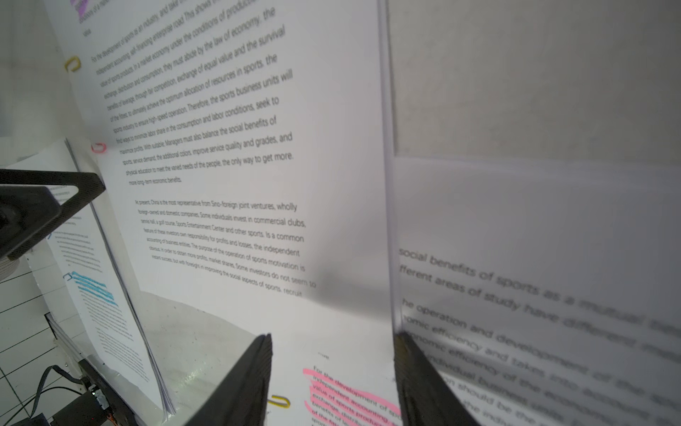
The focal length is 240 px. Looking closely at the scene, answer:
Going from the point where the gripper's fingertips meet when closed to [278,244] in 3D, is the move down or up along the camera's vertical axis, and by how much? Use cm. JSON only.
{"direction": "up", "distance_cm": 3.6}

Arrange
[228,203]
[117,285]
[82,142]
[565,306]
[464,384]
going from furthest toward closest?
[117,285] → [82,142] → [228,203] → [464,384] → [565,306]

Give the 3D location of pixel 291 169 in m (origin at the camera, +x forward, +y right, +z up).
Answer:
(0.097, -0.016, 0.017)

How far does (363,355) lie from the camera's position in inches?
4.27

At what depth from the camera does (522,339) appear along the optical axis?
0.243 feet

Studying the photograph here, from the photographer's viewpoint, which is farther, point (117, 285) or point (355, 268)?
point (117, 285)

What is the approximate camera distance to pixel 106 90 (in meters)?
0.152

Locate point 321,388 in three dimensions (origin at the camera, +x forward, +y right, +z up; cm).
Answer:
(12.9, -0.5, -8.9)

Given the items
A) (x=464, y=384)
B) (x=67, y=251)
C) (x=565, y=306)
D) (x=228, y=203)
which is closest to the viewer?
(x=565, y=306)

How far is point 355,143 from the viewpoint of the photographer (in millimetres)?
82

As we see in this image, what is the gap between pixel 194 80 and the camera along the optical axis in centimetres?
11.0

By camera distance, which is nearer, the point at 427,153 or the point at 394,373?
the point at 427,153

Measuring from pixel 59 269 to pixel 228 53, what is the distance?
0.483 meters

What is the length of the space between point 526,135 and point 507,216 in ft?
0.067

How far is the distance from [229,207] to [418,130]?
0.318ft

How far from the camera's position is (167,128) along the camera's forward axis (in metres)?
0.131

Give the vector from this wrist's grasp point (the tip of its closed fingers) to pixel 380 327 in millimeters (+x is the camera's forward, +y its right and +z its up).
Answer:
(4, 20, 6)

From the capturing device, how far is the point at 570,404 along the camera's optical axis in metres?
0.072

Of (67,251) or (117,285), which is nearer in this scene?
(117,285)

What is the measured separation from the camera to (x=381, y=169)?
8.0cm

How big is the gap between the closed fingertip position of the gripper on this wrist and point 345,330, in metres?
0.015

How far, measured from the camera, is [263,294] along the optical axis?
13.1 cm

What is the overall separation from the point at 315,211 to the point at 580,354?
0.091 m

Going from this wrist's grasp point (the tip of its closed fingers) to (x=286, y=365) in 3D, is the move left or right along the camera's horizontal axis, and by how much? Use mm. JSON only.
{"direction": "left", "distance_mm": 27}

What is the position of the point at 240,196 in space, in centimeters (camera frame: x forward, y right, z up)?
(11.7, -4.4, 0.8)

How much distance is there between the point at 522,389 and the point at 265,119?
0.128 m

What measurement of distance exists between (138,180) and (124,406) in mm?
465
